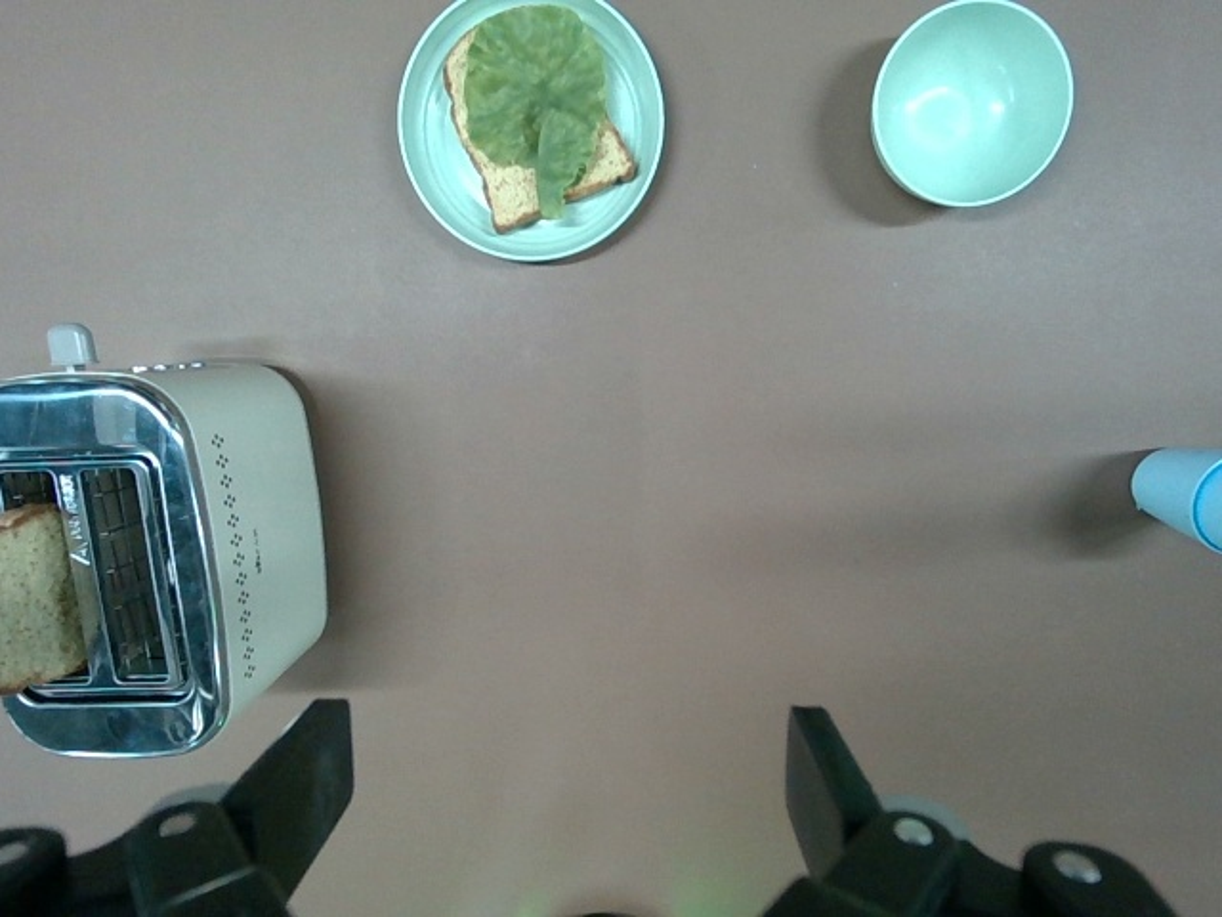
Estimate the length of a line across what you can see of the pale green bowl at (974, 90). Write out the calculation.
Real size ≈ 13.4 cm
Edge pixels: (873, 103), (1072, 103)
Size in pixels = 1072 - 873 = 199 px
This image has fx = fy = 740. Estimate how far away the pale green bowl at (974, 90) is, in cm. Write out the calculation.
Depth = focal length · real size / size in pixels = 740 · 13.4 / 199 = 49.8 cm
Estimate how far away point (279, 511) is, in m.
0.545
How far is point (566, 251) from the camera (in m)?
0.567
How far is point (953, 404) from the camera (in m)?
0.593
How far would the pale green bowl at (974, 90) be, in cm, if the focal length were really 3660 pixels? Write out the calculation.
Depth = focal length · real size / size in pixels = 3660 · 13.4 / 199 = 246.5 cm
